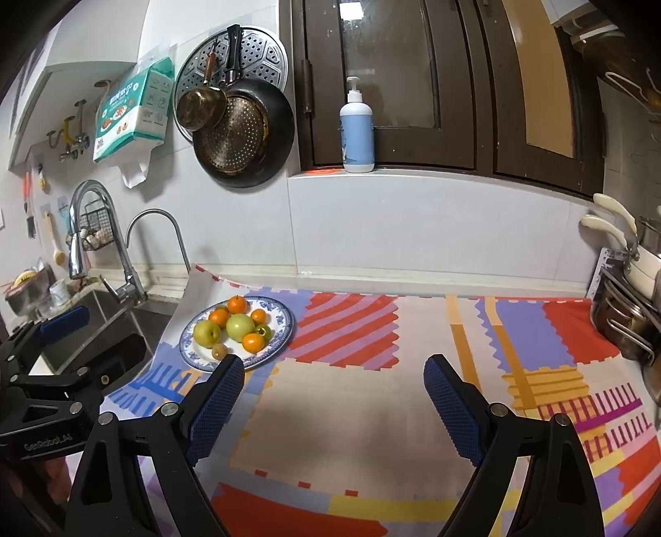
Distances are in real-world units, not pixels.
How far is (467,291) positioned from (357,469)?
1.299ft

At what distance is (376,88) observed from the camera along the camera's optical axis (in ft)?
1.311

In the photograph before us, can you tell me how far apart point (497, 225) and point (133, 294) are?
92.2 centimetres

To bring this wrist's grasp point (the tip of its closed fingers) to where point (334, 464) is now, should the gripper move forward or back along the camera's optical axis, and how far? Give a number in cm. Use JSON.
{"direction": "forward", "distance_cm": 10.0}

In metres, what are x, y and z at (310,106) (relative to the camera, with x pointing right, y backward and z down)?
(-0.048, -0.419, -0.355)

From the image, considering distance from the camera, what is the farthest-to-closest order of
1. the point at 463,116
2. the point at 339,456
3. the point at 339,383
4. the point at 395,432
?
the point at 463,116
the point at 339,383
the point at 395,432
the point at 339,456

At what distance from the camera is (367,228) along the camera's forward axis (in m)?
0.471

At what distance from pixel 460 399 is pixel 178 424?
0.098 meters

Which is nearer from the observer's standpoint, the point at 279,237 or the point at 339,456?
the point at 339,456

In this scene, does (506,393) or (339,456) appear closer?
(339,456)

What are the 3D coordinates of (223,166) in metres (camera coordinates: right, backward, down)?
(-0.212, -0.418, -0.226)

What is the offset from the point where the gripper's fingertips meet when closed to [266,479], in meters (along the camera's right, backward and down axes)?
(-0.075, -0.081, 0.176)

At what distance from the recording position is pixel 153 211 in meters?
0.397

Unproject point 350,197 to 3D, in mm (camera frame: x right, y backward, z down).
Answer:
(30, -447, -159)

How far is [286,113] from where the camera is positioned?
0.370 meters

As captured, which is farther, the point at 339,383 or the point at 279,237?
the point at 279,237

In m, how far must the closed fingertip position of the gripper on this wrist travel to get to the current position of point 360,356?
0.267

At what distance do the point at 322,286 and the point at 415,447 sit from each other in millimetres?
369

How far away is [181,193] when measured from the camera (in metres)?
0.505

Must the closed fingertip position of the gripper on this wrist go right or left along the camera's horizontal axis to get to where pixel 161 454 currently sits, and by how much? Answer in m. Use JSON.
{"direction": "left", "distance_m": 0.050}

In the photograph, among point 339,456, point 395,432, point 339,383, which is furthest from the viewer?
point 339,383

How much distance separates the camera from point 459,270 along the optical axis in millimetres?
470

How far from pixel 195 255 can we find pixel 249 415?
0.461 metres

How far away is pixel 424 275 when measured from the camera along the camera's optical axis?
19.29 inches

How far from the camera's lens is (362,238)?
19.02 inches

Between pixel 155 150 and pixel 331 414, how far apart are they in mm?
693

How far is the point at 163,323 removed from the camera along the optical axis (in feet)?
1.670
